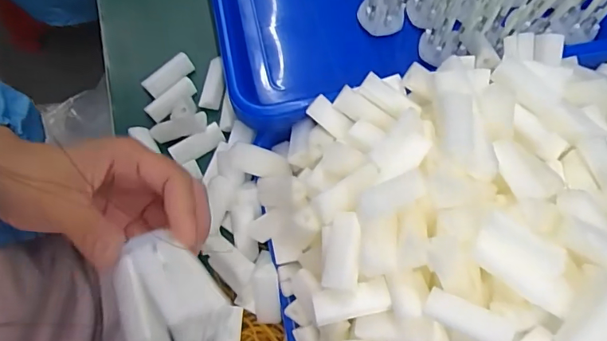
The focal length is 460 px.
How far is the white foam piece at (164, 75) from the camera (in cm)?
40.4
